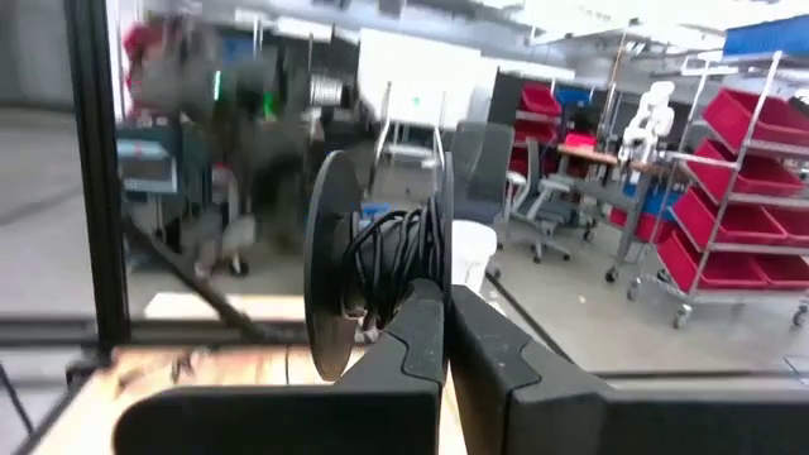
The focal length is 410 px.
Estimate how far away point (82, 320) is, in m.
0.702
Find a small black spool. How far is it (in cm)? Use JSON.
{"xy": [363, 263], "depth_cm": 12.2}
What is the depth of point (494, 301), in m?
2.741
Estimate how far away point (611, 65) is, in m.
5.162
